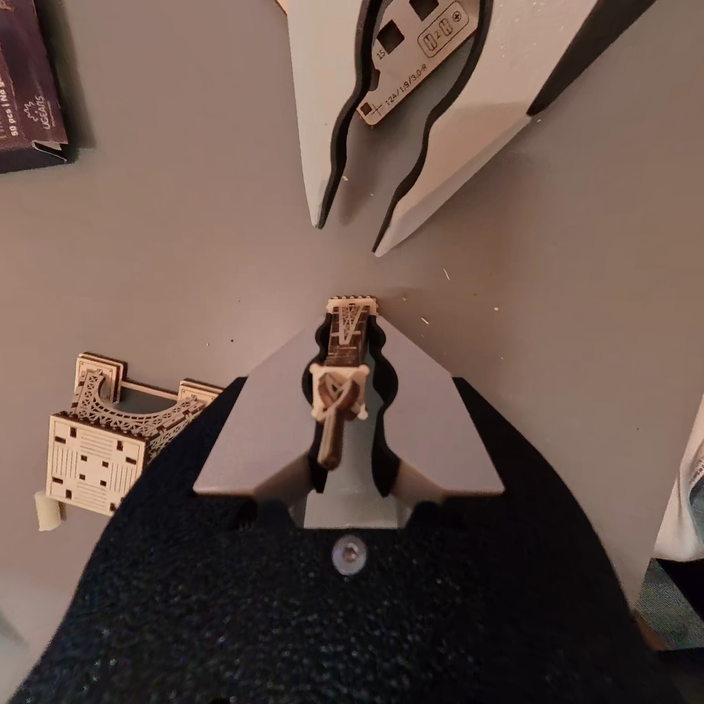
### Measure the straight-line distance from the point at (47,210) to the point at (633,432).
A: 20.7 inches B: 13.7 inches C: 31.4 inches
B

### Measure the straight-line distance from the point at (340,494) to the point at (70,692).
A: 1.1 inches B: 6.3 inches C: 2.0 inches D: 3.5 inches
B

### Measure the straight-line distance from the point at (635,59) to the point at (367,431).
A: 8.7 inches B: 28.8 inches C: 15.9 inches
A

### Please tell me the depth of the point at (633,432) as seen from the camera.
A: 6.8 inches B: 3.4 inches C: 13.8 inches
A

